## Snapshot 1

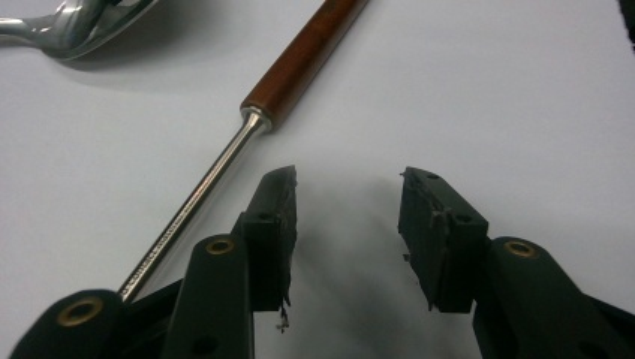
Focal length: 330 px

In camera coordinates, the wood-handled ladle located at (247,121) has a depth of 155 mm.
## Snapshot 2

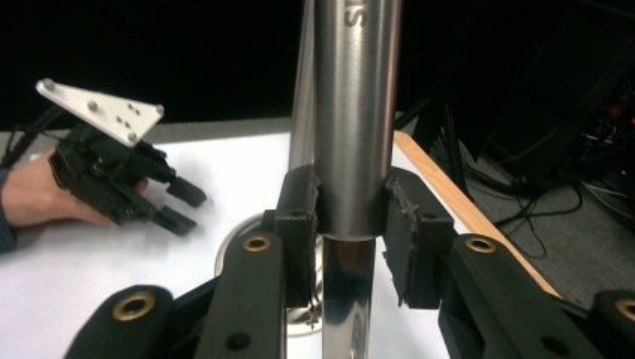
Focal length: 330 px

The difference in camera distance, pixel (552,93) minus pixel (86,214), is 971 mm.
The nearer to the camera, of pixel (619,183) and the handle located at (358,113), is the handle located at (358,113).
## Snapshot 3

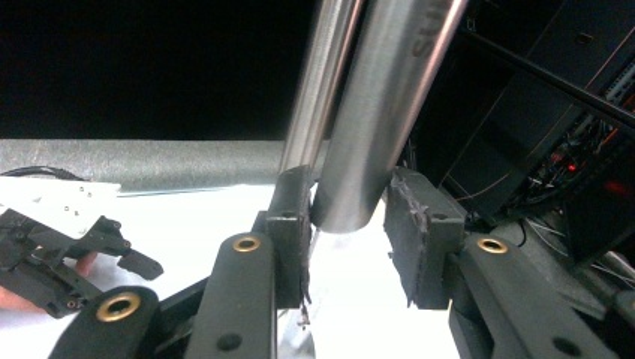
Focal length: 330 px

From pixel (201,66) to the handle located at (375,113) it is 1206 mm.
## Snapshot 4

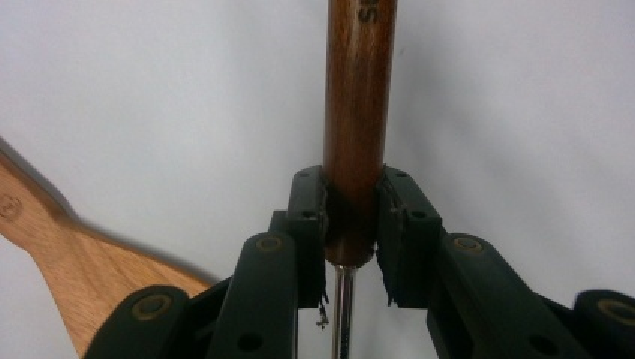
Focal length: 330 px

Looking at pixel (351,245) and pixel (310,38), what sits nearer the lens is pixel (351,245).
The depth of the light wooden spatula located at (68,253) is 144 mm.
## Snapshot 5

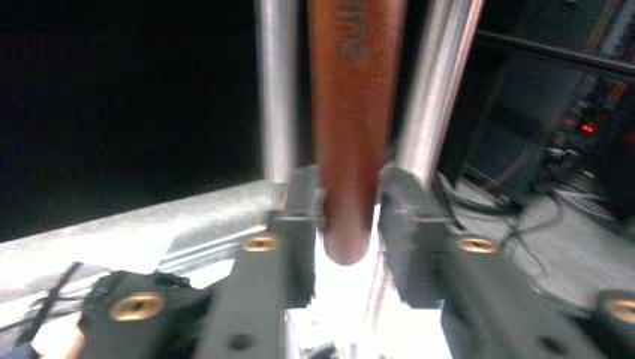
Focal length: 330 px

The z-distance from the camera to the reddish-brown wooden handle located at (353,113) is 77 mm.
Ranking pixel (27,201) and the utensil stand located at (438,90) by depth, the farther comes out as pixel (27,201).
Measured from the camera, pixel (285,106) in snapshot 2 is 1444 mm away.
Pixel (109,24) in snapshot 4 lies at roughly 152 mm from the camera.
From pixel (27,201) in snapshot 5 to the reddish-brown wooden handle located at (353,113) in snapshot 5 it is 1357 mm.
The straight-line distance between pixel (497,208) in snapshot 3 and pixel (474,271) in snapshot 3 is 1603 mm.
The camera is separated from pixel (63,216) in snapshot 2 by 310 mm.
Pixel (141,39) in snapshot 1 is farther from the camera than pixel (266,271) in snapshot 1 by 119 mm.
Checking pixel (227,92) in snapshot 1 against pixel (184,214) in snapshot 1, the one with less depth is pixel (184,214) in snapshot 1.
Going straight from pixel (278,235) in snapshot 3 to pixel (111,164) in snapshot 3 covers 1364 mm.
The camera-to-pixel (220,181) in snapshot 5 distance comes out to 1361 mm.
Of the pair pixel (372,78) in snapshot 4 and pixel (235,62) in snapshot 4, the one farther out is pixel (235,62) in snapshot 4.
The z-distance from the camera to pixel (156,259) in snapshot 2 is 325 mm.
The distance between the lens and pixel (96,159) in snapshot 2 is 287 mm.
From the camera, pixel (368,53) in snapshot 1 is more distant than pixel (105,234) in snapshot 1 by 51 mm.
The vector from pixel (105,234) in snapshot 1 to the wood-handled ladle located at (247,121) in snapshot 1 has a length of 78 mm.
